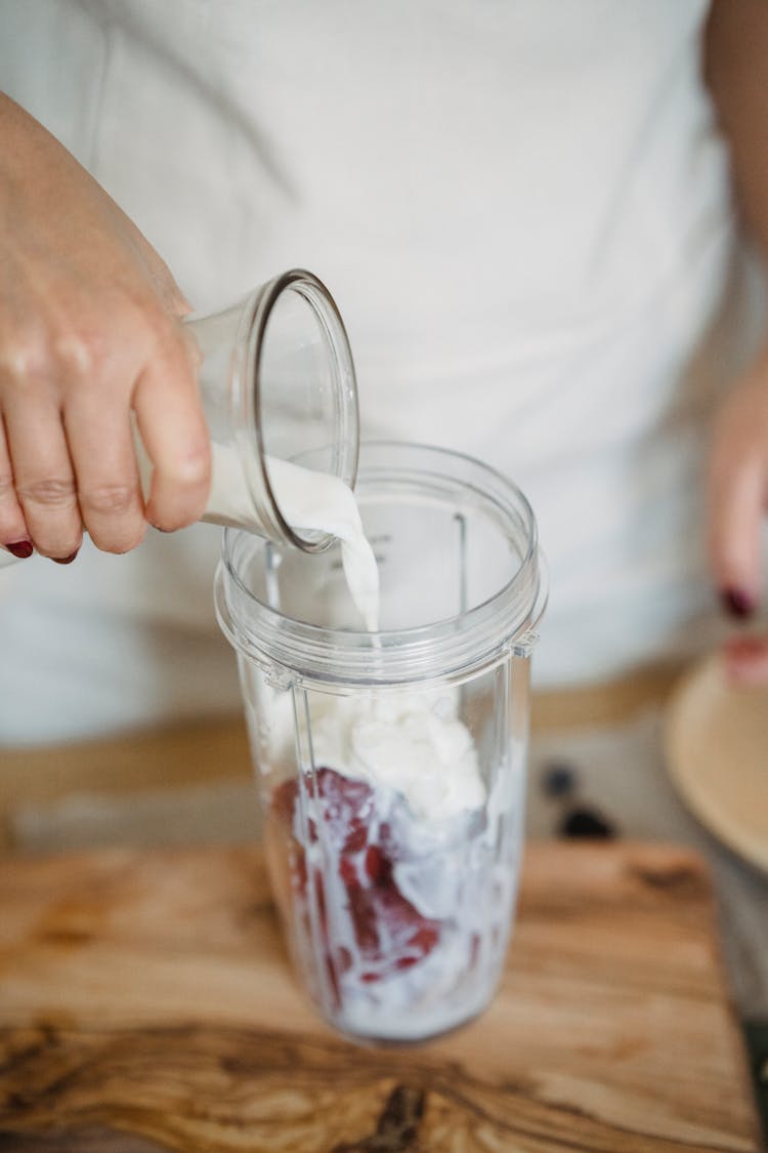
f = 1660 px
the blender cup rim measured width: 0.098 m
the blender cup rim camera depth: 0.495 m
